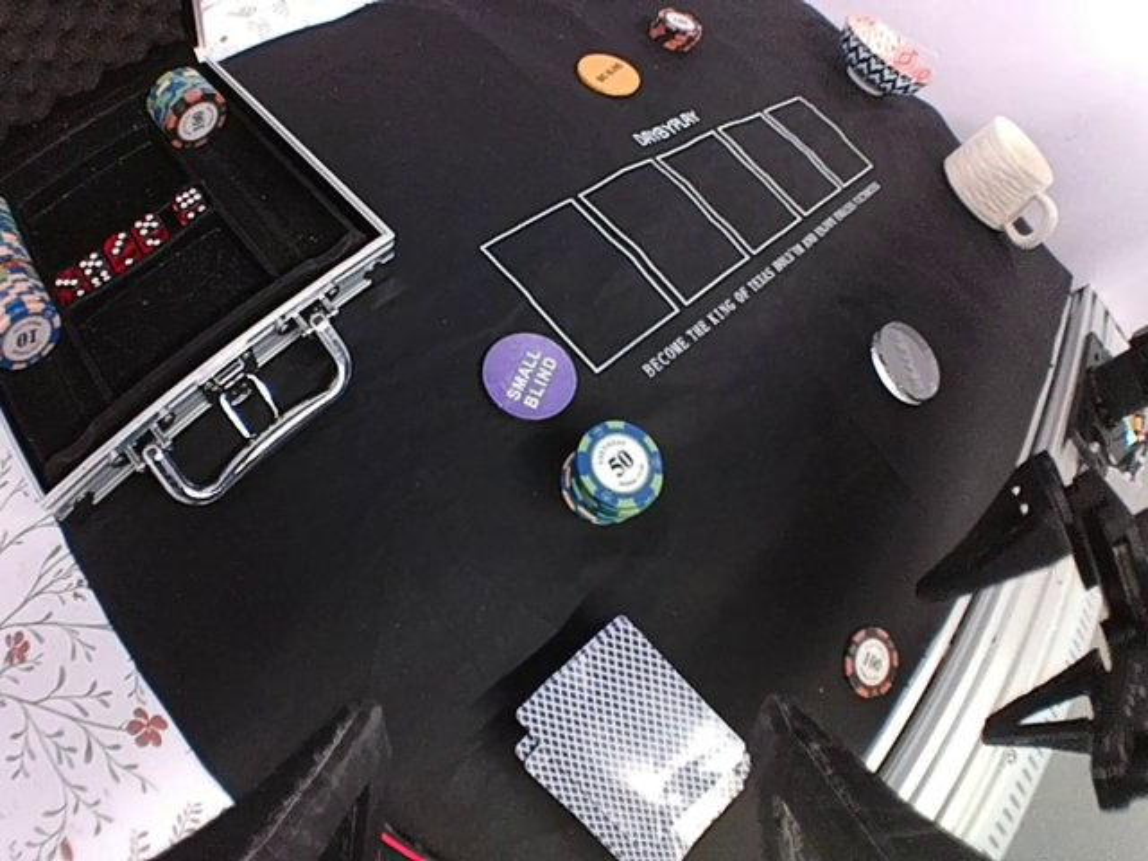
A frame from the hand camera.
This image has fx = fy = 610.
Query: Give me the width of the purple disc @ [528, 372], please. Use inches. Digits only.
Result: 1.8
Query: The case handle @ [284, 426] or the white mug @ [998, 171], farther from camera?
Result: white mug
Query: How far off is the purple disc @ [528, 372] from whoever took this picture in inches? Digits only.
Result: 11.8
